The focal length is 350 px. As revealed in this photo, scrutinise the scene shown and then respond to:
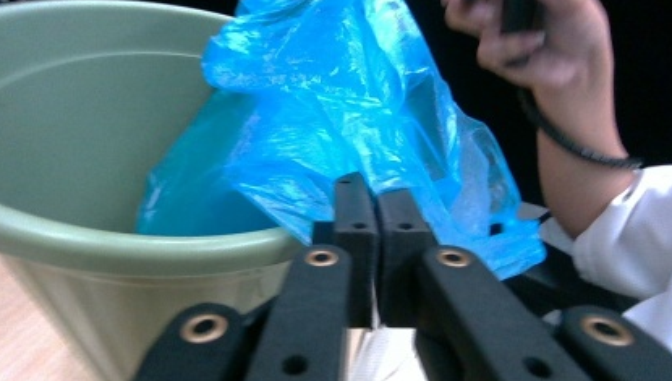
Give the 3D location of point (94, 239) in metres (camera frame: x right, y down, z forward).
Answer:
(-0.066, 0.013, 0.095)

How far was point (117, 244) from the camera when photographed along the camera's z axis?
0.317ft

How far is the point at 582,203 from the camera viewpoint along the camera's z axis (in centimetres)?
36.1

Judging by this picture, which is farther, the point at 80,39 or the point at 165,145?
the point at 165,145

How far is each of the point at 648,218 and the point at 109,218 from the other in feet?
1.55

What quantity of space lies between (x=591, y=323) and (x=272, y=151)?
0.09 meters

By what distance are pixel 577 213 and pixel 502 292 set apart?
384 mm

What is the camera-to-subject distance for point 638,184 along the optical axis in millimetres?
340

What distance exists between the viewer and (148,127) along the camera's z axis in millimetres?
259

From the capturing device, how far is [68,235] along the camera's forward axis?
0.09 m

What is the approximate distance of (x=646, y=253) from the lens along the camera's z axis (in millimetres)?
341

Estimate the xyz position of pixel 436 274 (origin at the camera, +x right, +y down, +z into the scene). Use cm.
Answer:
(1.9, 1.6, 6.7)

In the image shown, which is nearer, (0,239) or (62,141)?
(0,239)

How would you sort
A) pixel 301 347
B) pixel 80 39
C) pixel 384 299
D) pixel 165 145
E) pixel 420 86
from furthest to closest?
pixel 165 145
pixel 80 39
pixel 420 86
pixel 384 299
pixel 301 347

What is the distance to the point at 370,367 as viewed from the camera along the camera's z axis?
0.32 meters

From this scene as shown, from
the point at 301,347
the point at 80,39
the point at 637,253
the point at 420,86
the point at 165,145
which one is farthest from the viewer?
the point at 637,253

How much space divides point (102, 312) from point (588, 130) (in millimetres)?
364

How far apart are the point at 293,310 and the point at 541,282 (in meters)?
0.43

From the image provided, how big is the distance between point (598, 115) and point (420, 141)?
0.22 m

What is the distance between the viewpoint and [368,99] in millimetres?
148

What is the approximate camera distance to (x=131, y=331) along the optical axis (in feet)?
0.43

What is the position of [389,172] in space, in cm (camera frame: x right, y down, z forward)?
(1.9, -0.6, 12.5)
